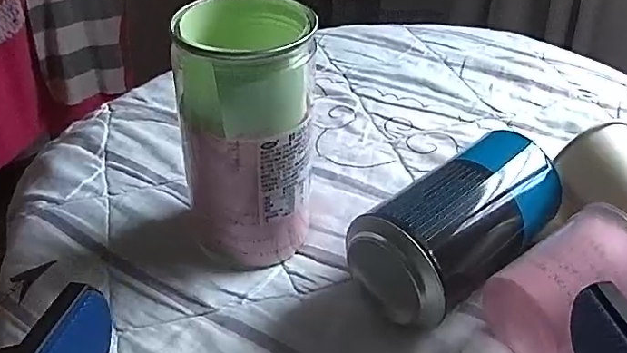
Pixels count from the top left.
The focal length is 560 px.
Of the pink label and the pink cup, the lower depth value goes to the pink cup.
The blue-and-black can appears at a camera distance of 23.5 centimeters.
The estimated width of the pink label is 5.9 centimeters.
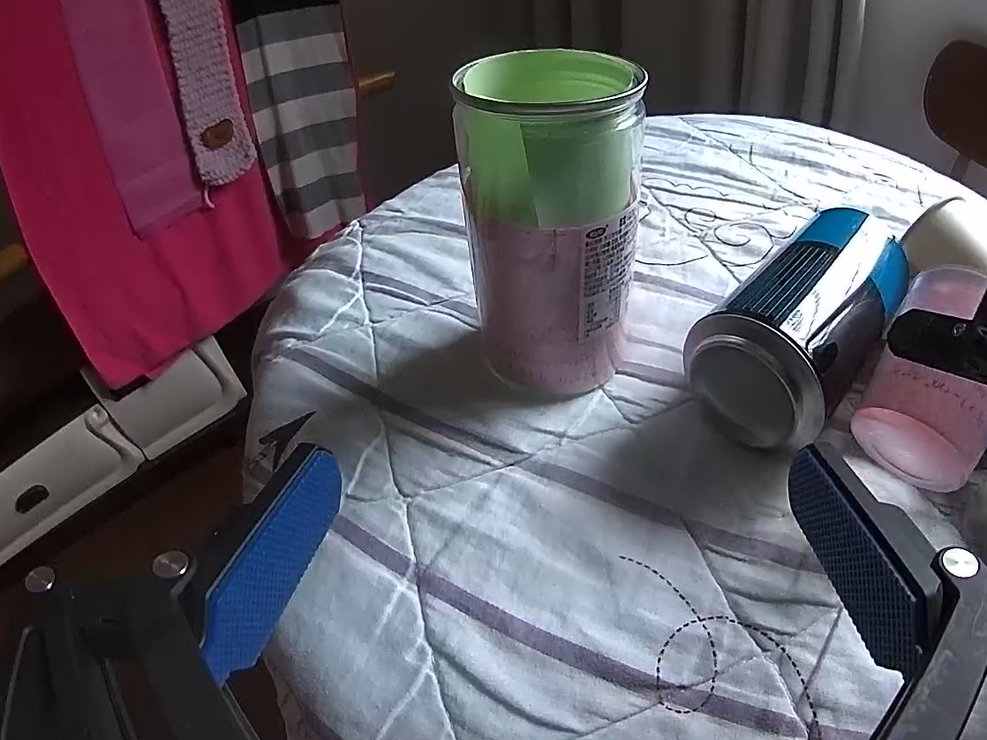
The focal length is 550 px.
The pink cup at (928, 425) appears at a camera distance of 15.1 centimeters.
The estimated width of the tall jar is 6.0 centimeters.
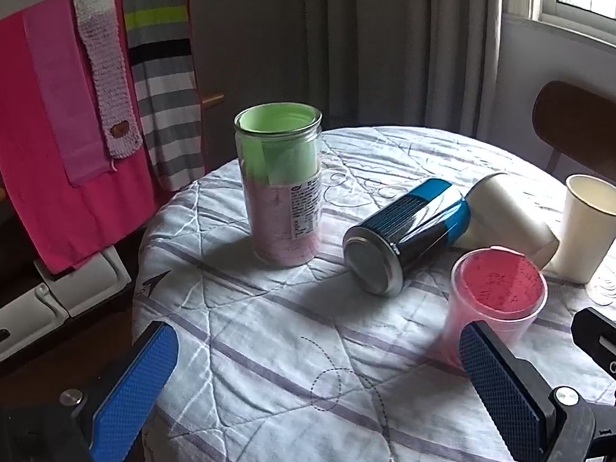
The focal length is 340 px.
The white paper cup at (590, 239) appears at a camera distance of 22.3 centimeters.
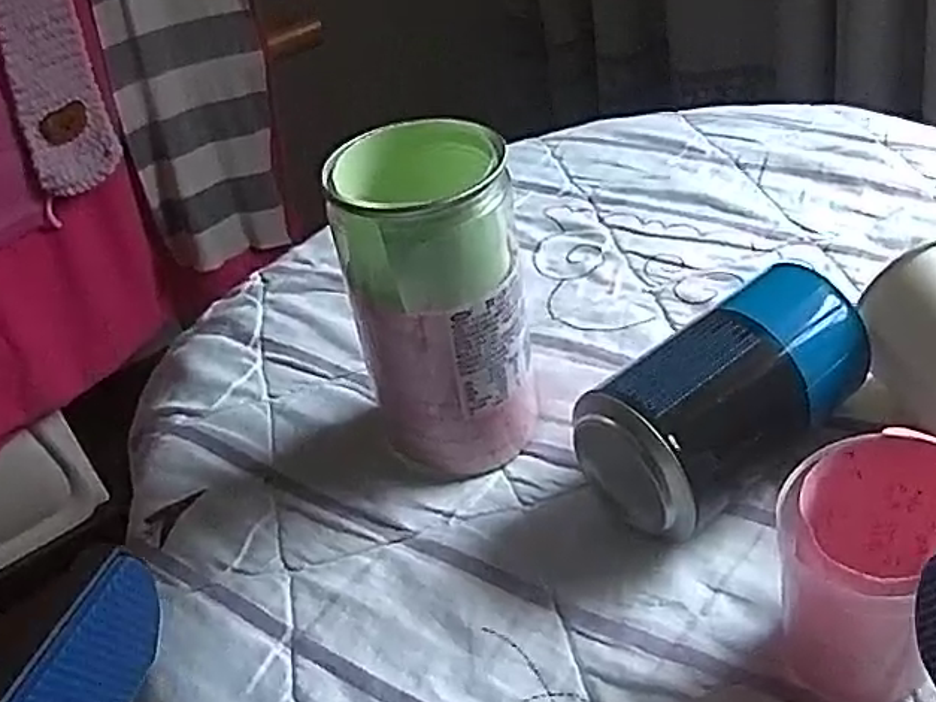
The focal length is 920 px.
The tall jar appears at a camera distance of 31.7 centimeters.
